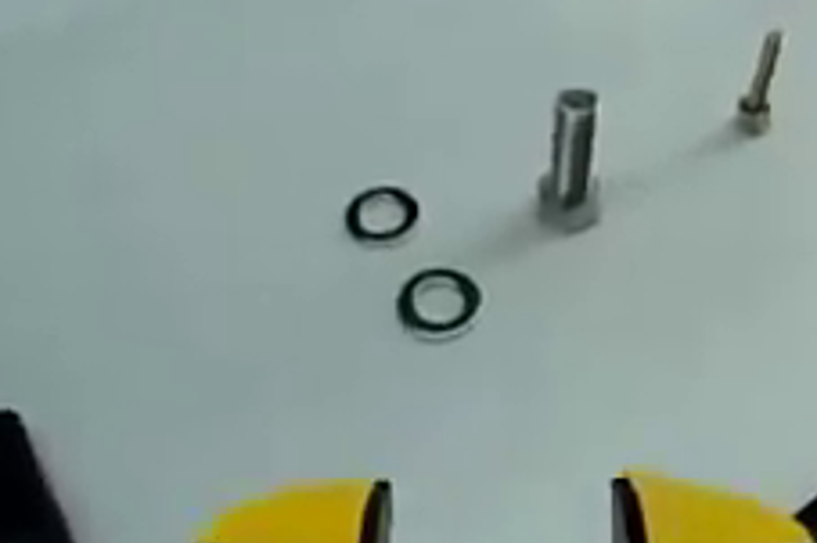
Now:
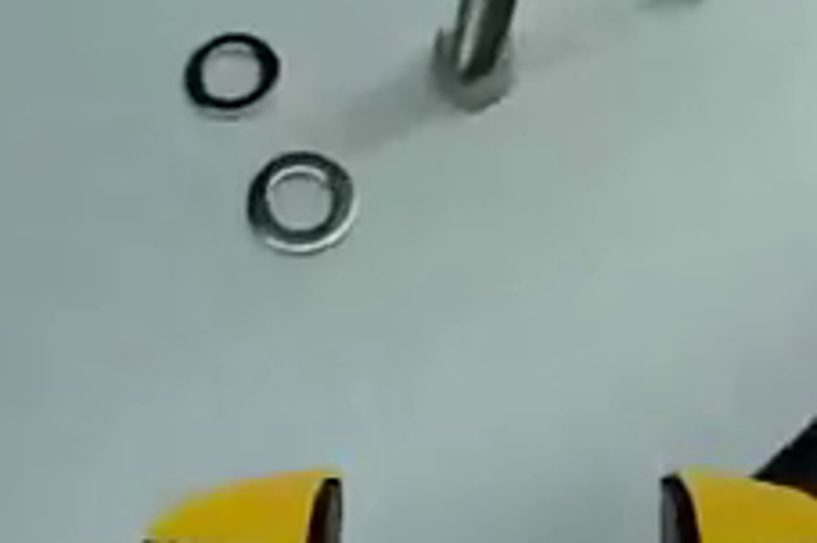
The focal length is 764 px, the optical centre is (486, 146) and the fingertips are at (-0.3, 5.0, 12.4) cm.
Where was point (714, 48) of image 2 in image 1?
[768, 179]
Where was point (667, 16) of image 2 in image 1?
[727, 155]
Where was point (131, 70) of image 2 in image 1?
[298, 213]
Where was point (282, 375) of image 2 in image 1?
[420, 432]
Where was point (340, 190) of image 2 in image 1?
[469, 294]
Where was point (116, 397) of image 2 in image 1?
[284, 448]
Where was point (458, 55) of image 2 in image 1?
[557, 190]
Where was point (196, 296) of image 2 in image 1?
[353, 374]
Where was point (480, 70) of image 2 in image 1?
[575, 199]
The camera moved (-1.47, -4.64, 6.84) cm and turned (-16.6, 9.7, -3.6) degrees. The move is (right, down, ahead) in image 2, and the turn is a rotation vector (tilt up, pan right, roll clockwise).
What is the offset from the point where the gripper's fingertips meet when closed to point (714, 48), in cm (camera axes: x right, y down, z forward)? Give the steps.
In image 1: (768, 179)
Lens distortion: too large to triangulate
Depth by eye ≈ 31.3 cm
Right of the camera ≈ 9.7 cm
Down from the camera ≈ -4.2 cm
Offset = (right, down, depth) - fingertips = (9.7, -4.2, 31.3) - (-0.3, 5.0, 12.4) = (10.0, -9.2, 18.9) cm
Would the fingertips close on that exact spot? no
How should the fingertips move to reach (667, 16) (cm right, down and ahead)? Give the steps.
In image 1: (727, 155)
Lens distortion: too large to triangulate
Depth by eye ≈ 31.8 cm
Right of the camera ≈ 7.8 cm
Down from the camera ≈ -5.6 cm
Offset = (right, down, depth) - fingertips = (7.8, -5.6, 31.8) - (-0.3, 5.0, 12.4) = (8.1, -10.6, 19.4) cm
Would the fingertips close on that exact spot? no
